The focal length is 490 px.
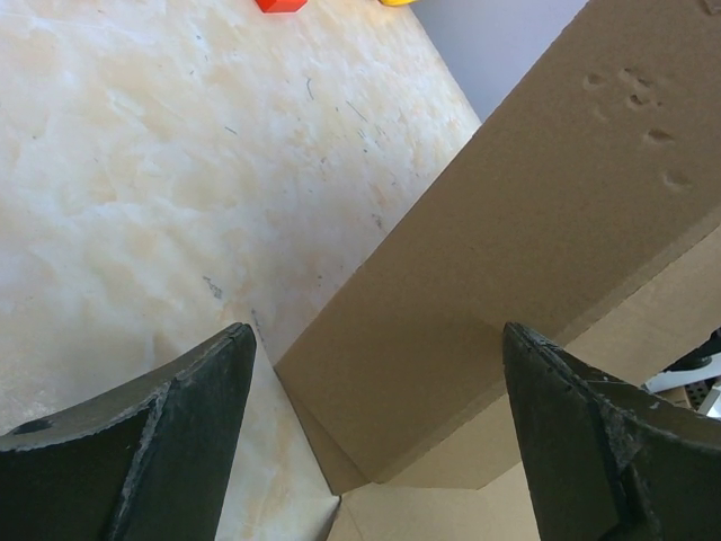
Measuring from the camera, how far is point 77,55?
0.618ft

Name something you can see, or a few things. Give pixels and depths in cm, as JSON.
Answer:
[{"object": "cardboard", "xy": [566, 203], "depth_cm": 13.4}]

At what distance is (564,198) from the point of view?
0.441 feet

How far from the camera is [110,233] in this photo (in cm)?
16.9

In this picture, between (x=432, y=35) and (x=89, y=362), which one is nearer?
(x=89, y=362)

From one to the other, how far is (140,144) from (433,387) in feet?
0.482

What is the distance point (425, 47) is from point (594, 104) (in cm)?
56.1

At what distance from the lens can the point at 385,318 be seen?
0.174 m

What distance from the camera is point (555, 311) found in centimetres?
14.0

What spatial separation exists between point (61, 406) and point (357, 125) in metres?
0.283

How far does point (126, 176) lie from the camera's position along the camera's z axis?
0.184m

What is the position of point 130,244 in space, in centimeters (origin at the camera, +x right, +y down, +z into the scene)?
(-8.1, -0.9, 17.3)

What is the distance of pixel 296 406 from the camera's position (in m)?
0.200

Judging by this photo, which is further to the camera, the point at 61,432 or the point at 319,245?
the point at 319,245

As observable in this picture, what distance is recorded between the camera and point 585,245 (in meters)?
0.132

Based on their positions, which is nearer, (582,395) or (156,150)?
(582,395)

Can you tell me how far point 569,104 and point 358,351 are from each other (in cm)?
10.8

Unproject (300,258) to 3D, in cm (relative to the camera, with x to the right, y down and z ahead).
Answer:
(-3.0, -0.6, 24.5)
